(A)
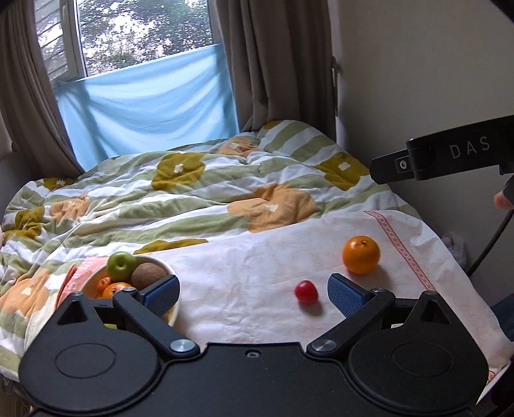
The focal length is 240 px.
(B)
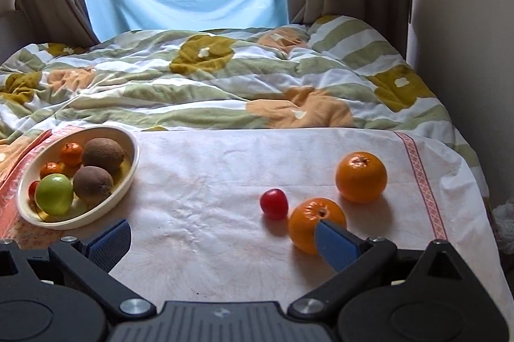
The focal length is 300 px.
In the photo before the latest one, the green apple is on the left.
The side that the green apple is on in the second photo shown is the left.
